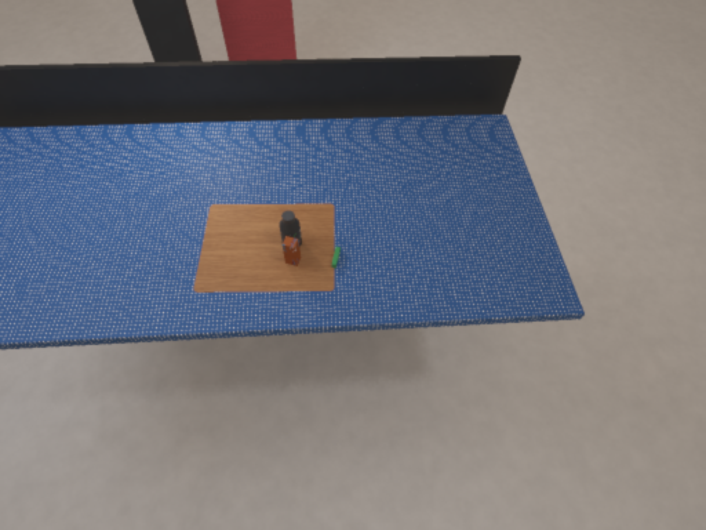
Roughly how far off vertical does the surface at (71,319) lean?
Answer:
About 90 degrees.
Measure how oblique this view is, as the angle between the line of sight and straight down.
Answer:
About 34 degrees.
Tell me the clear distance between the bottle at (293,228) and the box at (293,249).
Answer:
About 1.4 cm.
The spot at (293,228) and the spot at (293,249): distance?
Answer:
About 5.3 cm.
